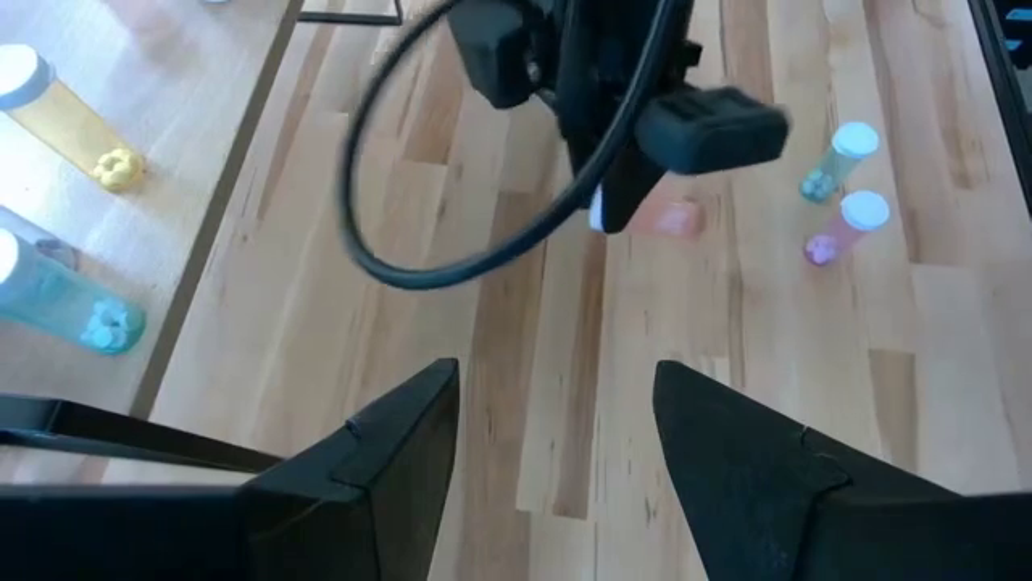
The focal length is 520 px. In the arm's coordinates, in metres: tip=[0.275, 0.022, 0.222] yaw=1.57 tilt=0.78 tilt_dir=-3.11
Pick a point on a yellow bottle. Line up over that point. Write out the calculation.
Yellow bottle: at (65, 121)
Where the gripper would land: (549, 485)
Error right in the picture ≈ -0.195 m
Error up in the picture ≈ 0.120 m
Picture right, in the arm's axes = (cos(yaw), sin(yaw)) = (cos(1.57), sin(1.57)) = (0.001, 1.000)
Picture up, in the arm's axes = (-sin(yaw), cos(yaw)) = (-1.000, 0.001)
Move = error right · picture right + error up · picture up = -0.195 · (0.001, 1.000) + 0.120 · (-1.000, 0.001) = (-0.120, -0.195) m
Goal = tip + move = (0.275, 0.022) + (-0.120, -0.195) = (0.155, -0.173) m
Distance to move = √((-0.120)² + (-0.195)²) = 0.229 m
Lined up already (within 0.02 m)? 0.229 ≥ 0.02, so no
